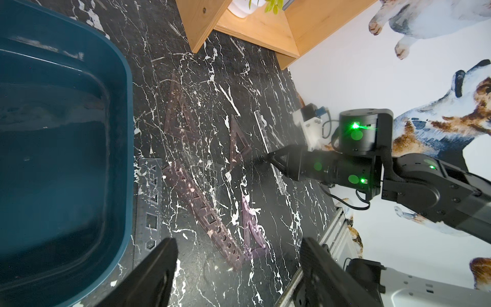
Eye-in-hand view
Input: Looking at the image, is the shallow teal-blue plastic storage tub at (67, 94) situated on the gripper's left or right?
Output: left
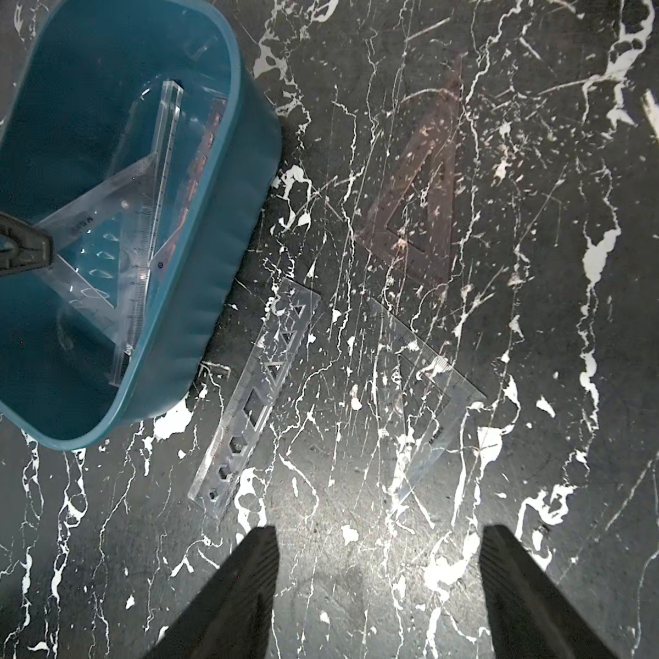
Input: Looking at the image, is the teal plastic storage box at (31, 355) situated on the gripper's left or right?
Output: left
